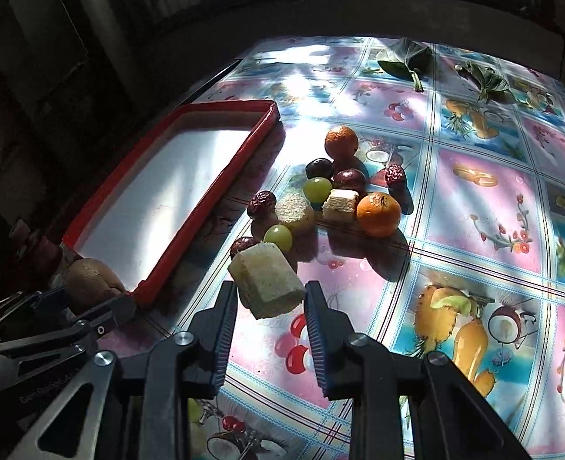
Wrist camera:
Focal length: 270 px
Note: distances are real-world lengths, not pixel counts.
How far is the spot at [459, 164] from the spot at [157, 63]? Tell me briefly. My estimate is 81.6 inches.
Which is at less depth: the spot at [213, 347] or the spot at [157, 63]? Tell me briefly. The spot at [213, 347], it seems.
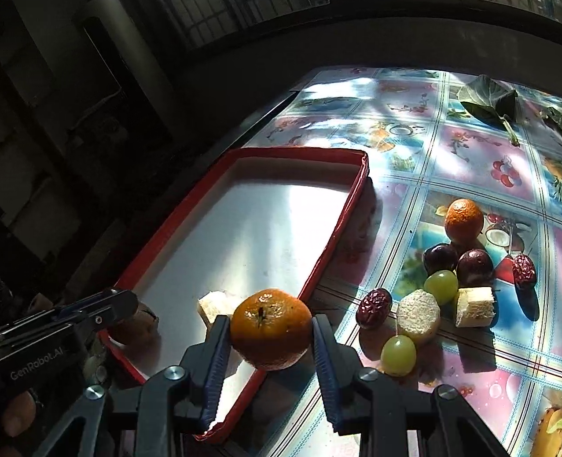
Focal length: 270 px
How far is the spot at [43, 255] from the spot at [473, 194]? Tell me briefly. My estimate is 84.2 inches.
Which is at less depth: the spot at [43, 255] or the spot at [486, 259]? Tell me briefly. The spot at [486, 259], it seems.
